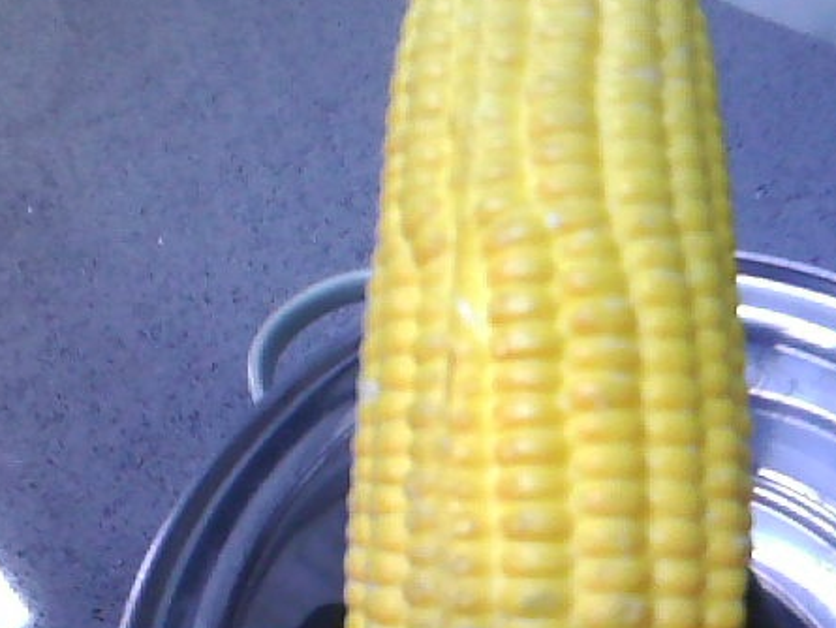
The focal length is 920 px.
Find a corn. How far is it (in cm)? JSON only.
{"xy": [553, 489], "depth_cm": 9.0}
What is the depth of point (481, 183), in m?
0.097
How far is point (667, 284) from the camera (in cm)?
9.9
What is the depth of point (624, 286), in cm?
9.7
